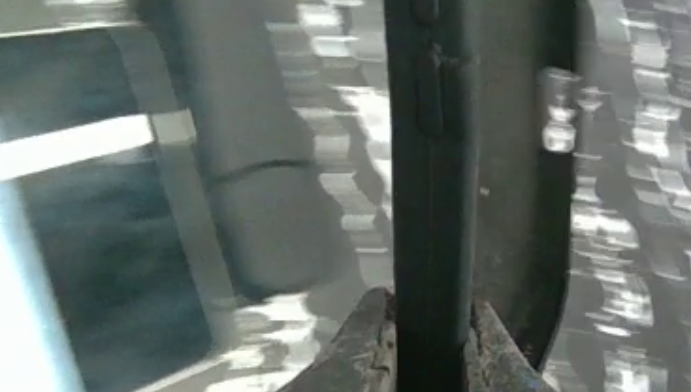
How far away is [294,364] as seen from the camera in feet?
1.24

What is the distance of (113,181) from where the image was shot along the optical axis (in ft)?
1.10

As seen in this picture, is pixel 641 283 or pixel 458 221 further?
pixel 641 283

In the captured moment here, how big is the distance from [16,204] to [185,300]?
0.07m

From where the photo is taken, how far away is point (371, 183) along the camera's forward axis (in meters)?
0.42

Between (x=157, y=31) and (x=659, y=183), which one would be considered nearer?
(x=157, y=31)

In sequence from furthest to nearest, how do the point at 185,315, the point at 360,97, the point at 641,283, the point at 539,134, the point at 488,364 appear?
the point at 641,283 → the point at 360,97 → the point at 185,315 → the point at 539,134 → the point at 488,364

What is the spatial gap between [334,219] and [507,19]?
0.27 metres

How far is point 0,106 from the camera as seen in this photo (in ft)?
1.04

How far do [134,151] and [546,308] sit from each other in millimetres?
212

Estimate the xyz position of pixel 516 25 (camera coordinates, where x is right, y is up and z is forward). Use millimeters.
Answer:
(31, 31, 146)

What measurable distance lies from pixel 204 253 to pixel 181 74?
0.08 m

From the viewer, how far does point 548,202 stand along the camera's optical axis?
168 millimetres

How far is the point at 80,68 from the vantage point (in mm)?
337

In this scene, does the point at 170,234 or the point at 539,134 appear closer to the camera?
the point at 539,134

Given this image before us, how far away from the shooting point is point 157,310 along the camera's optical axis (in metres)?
0.34

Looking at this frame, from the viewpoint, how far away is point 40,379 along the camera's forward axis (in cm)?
30.9

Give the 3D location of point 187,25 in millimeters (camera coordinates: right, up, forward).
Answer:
(-68, 75, 372)

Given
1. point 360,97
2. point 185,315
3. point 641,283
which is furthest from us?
point 641,283

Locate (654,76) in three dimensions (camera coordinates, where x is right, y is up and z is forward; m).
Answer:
(0.237, 0.092, 0.603)

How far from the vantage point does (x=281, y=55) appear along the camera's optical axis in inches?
15.83

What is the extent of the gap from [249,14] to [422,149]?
30.7cm

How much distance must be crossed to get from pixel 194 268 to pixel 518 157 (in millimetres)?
219
